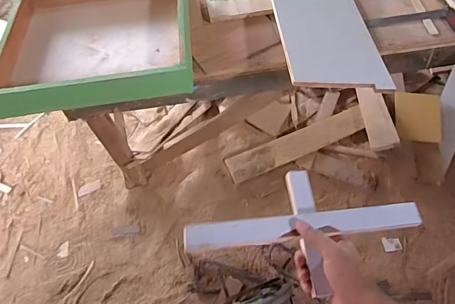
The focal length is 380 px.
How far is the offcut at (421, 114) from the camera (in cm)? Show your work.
Edge pixels: (418, 93), (418, 143)
Real size ≈ 23.6 cm
Size in the image = 143 − 93 = 50 px
Depth = focal length × real size / size in the image = 380 × 23.6 / 50 = 179.4 cm
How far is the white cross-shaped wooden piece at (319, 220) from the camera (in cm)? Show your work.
Edge pixels: (184, 249), (421, 219)
Real size ≈ 36.8 cm
Size in the image = √((421 − 184)² + (249 − 219)²) = 239 px
Depth = focal length × real size / size in the image = 380 × 36.8 / 239 = 58.5 cm
